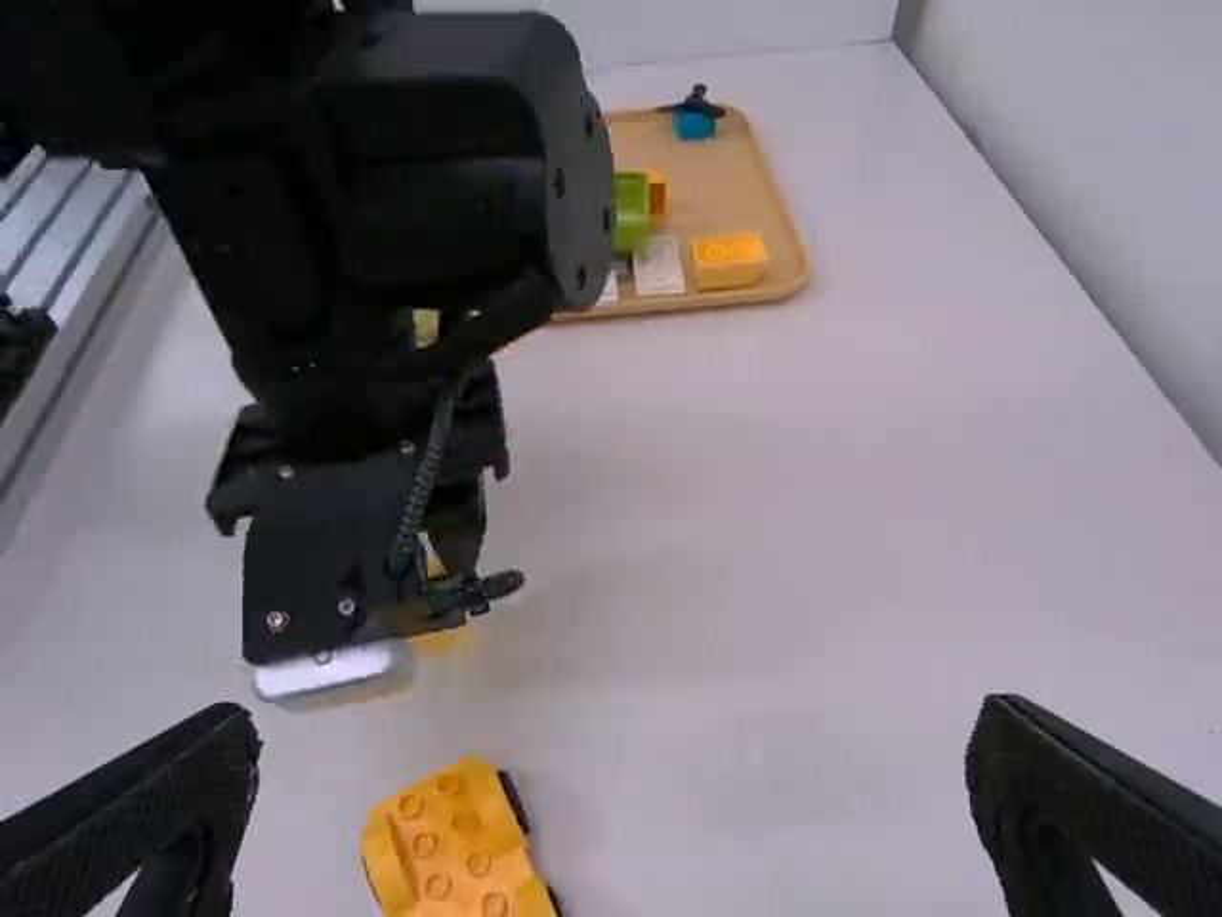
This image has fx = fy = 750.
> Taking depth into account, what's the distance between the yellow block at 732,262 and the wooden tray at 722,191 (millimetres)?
About 125 mm apart.
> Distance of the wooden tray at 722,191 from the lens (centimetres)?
Around 59.0 cm.
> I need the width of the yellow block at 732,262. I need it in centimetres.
Approximately 3.7 cm.
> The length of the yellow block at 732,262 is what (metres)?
Around 0.051 m, longest side.
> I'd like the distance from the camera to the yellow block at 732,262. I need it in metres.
It's 0.496 m away.
